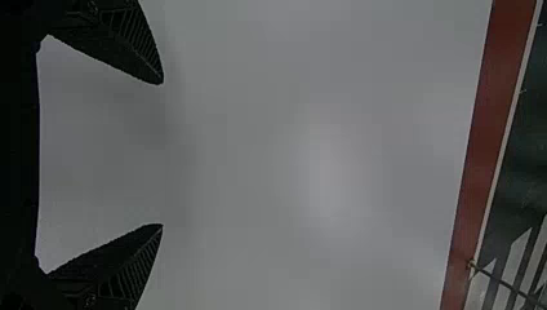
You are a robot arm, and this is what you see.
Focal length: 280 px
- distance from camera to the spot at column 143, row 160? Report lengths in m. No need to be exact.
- 0.21m.
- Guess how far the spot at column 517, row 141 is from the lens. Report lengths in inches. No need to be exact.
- 103in.
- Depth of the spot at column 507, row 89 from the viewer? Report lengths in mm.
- 2234mm.
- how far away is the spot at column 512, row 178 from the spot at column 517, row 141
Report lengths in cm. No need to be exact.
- 45cm.
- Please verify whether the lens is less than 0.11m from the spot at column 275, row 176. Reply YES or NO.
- NO.
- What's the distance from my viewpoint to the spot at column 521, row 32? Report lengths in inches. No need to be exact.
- 82in.
